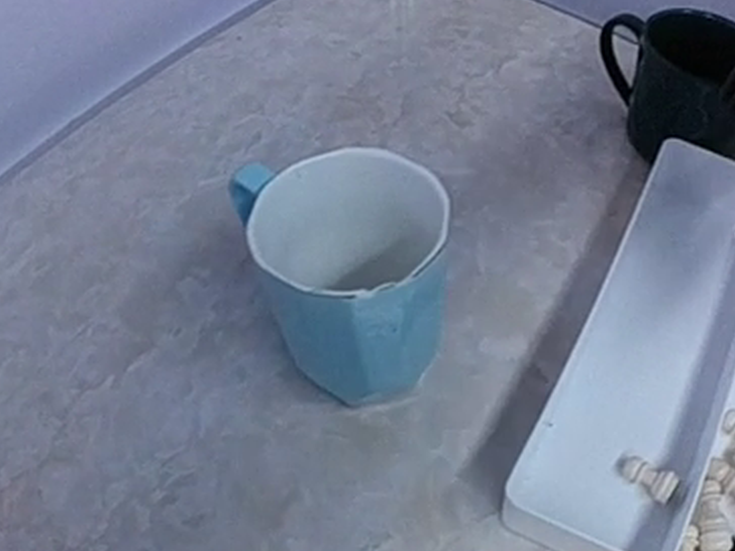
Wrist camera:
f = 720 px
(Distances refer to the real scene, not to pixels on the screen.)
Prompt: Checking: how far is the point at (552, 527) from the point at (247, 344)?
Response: 7.6 inches

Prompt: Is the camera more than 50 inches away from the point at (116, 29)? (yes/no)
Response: No

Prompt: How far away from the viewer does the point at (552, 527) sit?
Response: 11.1 inches

